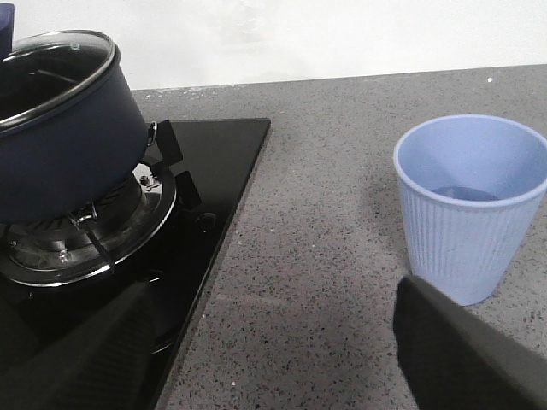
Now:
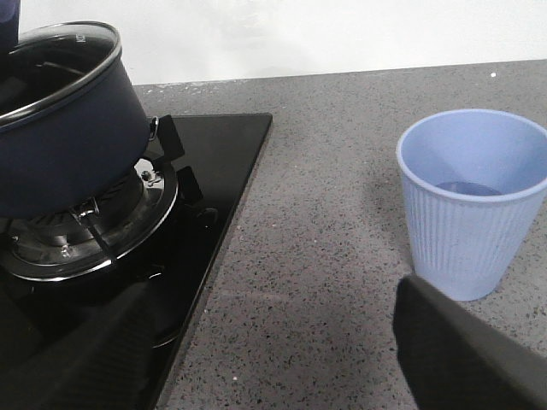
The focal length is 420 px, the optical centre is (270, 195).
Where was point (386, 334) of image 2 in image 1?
[384, 339]
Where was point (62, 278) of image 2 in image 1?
[61, 284]
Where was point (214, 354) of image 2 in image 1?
[213, 359]
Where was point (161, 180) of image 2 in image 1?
[159, 185]
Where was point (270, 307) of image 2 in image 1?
[268, 312]
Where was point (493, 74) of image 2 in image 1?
[490, 79]
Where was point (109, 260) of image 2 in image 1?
[108, 266]
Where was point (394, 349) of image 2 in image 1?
[392, 353]
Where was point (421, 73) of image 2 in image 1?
[418, 78]
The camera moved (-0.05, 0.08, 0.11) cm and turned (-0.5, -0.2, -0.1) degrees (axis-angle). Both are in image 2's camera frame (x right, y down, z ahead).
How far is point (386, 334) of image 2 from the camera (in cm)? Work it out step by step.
Same point in image 1: (384, 339)
Lens distortion: small
Corrected for the turn = (384, 339) rotated by (0.5, 0.2, 0.1) degrees = (385, 335)
Parallax in x = 385 - 386 = -1 px, too small to triangulate
Estimated depth ≈ 27.7 cm
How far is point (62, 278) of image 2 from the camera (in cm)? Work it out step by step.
Same point in image 1: (61, 284)
Lens distortion: small
Corrected for the turn = (61, 284) rotated by (0.5, 0.2, 0.1) degrees = (63, 280)
Parallax in y = 280 - 278 = 2 px, too small to triangulate
Estimated depth ≈ 34.9 cm
